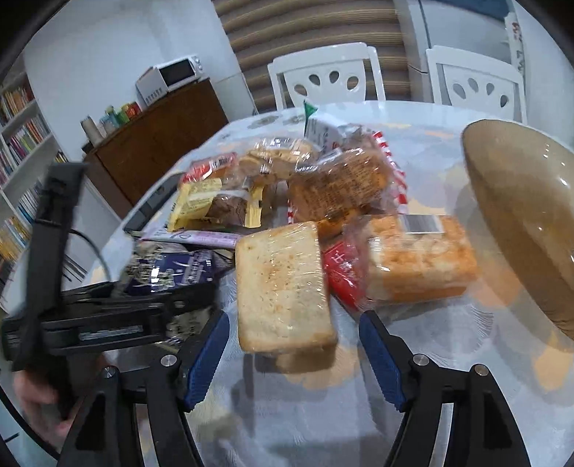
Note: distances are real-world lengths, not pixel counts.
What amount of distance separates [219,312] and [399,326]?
4.28 inches

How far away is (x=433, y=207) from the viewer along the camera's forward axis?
178 millimetres

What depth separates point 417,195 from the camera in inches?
7.63

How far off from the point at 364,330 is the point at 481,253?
126 millimetres

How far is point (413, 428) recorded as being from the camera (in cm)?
3.6

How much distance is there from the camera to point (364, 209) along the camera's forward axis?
6.72 inches

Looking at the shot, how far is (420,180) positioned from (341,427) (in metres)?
0.233

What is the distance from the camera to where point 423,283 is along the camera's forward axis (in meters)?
0.107

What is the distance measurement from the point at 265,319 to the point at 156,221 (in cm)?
29.7

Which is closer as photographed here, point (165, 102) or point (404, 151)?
point (404, 151)

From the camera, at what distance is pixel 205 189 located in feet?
0.671

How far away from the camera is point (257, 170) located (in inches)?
7.25

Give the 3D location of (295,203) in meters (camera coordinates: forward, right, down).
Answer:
(0.181, 0.007, -0.024)

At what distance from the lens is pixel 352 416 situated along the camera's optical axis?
9.2cm

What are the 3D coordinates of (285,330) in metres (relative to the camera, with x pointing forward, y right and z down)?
(0.104, -0.001, 0.048)

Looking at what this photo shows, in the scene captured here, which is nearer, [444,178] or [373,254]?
[373,254]

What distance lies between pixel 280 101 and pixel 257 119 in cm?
17.0

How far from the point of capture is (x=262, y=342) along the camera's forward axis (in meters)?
0.102

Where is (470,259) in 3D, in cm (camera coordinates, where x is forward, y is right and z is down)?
(10.1, 10.9, 1.2)

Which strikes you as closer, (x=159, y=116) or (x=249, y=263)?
(x=249, y=263)

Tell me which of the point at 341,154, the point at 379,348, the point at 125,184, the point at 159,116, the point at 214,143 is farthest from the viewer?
the point at 159,116

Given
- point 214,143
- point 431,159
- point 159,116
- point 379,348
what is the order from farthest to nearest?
point 159,116
point 214,143
point 431,159
point 379,348

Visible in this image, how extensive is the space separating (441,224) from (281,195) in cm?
16.5
